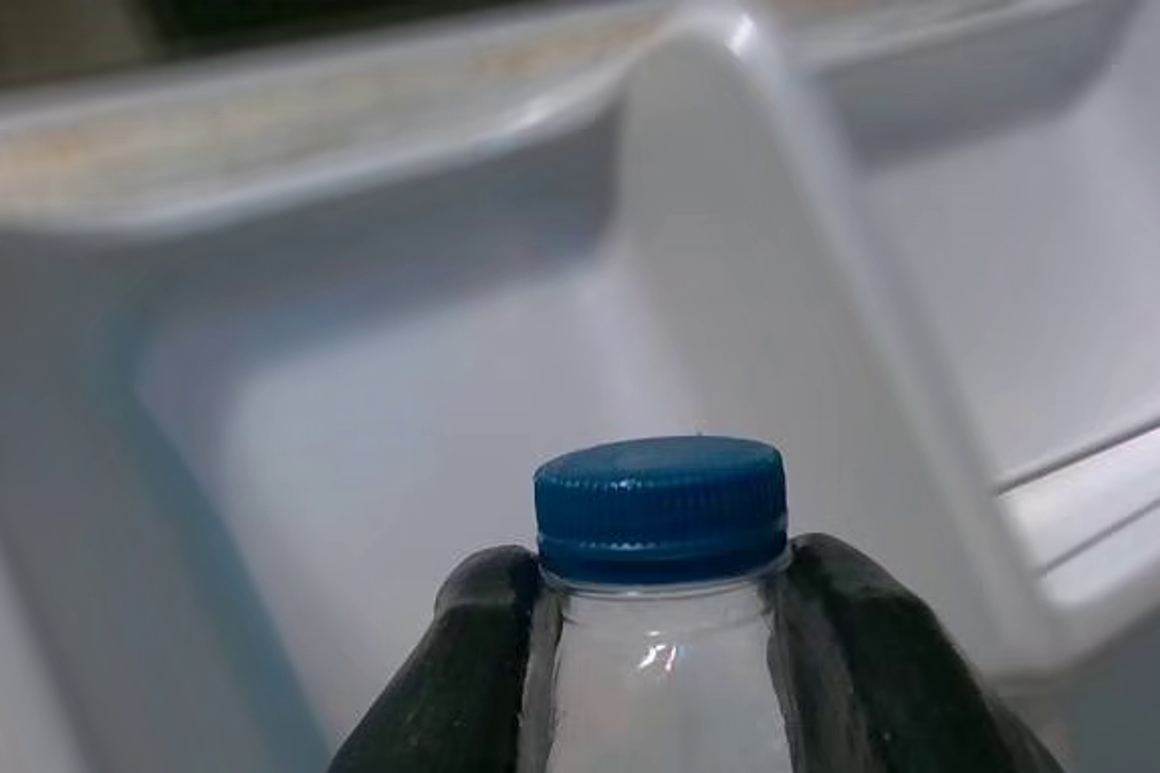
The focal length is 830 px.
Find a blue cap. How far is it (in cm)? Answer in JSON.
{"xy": [660, 511], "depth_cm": 8.3}
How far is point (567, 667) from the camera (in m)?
0.09
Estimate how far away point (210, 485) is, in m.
0.15
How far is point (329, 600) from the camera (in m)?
0.15
